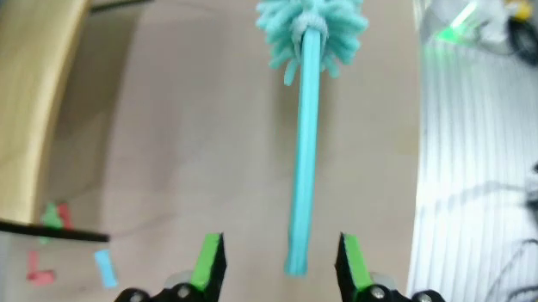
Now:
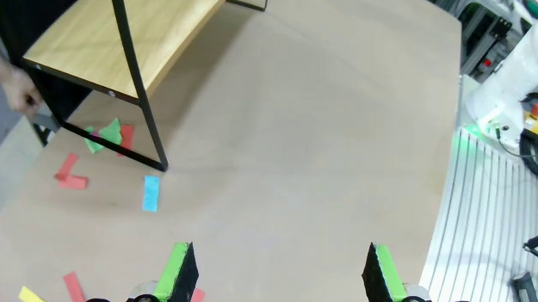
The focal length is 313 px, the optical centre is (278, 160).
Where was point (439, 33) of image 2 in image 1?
out of view
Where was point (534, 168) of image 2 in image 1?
[528, 57]
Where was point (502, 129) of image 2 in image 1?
[481, 26]
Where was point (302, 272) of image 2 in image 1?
[275, 301]
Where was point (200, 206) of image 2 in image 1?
[153, 266]
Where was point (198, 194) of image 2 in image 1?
[147, 254]
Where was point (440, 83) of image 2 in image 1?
[389, 2]
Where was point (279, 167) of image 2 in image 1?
[216, 194]
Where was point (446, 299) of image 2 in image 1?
[456, 247]
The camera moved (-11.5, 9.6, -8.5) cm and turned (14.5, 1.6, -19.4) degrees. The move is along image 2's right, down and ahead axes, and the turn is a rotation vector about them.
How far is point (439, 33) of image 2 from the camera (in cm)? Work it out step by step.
Same point in image 1: out of view, so can't triangulate
Depth by eye ≈ 70.0 cm
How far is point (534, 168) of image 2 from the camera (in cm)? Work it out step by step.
Same point in image 1: (528, 57)
Lens distortion: too large to triangulate
Depth by eye ≈ 73.1 cm
